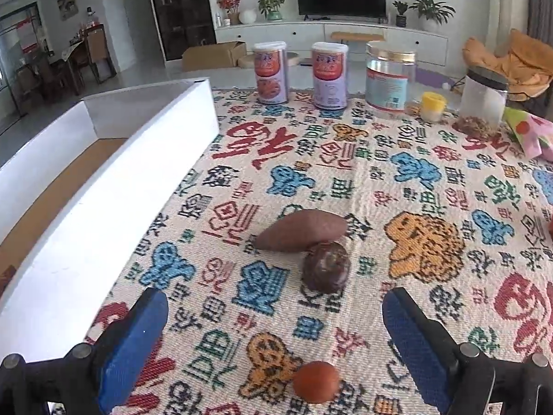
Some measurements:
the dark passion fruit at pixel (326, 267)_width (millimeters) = 40
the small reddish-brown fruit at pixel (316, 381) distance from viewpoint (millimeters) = 163
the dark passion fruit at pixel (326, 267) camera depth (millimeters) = 233
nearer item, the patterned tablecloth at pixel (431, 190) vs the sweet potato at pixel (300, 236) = sweet potato
